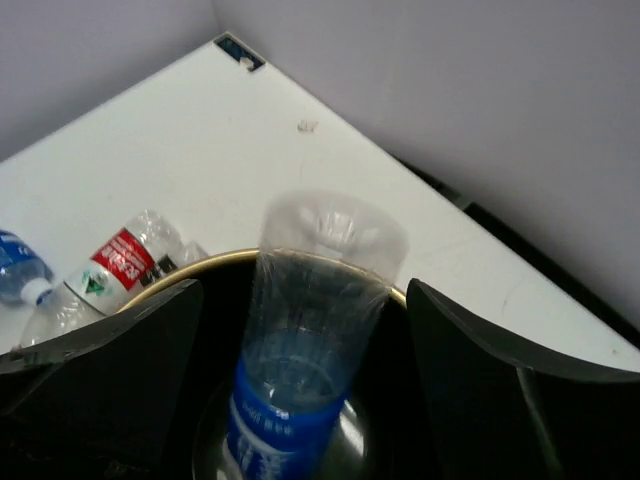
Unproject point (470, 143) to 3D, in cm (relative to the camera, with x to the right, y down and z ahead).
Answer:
(19.0, -12.9, 49.2)

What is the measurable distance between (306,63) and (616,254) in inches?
19.58

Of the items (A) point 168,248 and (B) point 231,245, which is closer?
(A) point 168,248

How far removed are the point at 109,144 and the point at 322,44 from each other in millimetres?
356

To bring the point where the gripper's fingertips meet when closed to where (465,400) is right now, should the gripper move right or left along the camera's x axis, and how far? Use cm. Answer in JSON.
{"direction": "right", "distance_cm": 4.1}

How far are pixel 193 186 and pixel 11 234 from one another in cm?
22.7

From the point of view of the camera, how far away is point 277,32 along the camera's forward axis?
617mm

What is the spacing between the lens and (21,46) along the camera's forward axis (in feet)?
1.78

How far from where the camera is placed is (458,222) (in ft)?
1.76

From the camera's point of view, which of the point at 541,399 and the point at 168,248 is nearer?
the point at 541,399

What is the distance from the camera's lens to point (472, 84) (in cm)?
43.6

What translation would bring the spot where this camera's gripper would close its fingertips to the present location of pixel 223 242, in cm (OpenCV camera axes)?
(-12.3, -2.1, 37.2)

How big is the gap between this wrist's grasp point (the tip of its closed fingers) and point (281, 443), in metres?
0.10

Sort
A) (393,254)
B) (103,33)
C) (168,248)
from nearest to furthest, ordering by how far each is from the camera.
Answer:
(168,248)
(393,254)
(103,33)

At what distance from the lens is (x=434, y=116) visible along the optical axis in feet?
1.66

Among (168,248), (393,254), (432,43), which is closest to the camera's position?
(432,43)

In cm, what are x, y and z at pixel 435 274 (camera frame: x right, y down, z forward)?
(14.8, 3.6, 50.2)

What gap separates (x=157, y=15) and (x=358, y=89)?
0.37m

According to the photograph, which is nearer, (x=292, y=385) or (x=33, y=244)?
(x=292, y=385)

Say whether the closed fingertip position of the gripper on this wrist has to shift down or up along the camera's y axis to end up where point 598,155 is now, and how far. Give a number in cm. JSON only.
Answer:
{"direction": "up", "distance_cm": 10.5}

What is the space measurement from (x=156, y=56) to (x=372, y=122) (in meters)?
0.41

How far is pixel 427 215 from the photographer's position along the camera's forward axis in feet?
1.77

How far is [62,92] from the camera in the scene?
24.23 inches

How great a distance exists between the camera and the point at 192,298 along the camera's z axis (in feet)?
0.46

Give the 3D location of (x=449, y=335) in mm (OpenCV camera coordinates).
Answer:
(34, 24, 103)

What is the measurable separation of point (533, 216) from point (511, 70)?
0.619 feet

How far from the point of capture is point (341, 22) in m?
0.51
